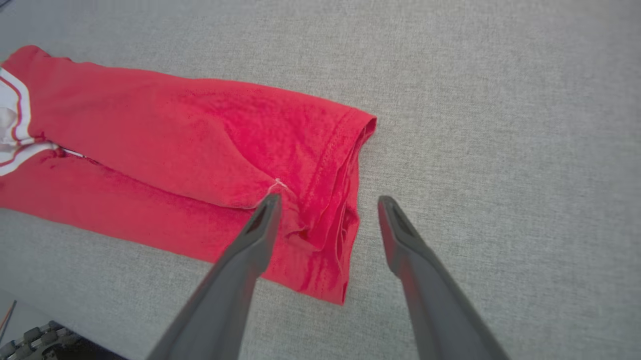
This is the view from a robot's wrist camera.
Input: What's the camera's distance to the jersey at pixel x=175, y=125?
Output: Depth: 183mm.
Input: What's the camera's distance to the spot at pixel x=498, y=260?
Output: Depth: 143mm.
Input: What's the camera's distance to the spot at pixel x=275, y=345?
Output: Depth: 157mm.
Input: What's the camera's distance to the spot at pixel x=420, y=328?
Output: Depth: 66mm.
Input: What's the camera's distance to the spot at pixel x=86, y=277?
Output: Depth: 198mm.
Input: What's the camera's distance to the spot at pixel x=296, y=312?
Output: Depth: 158mm.
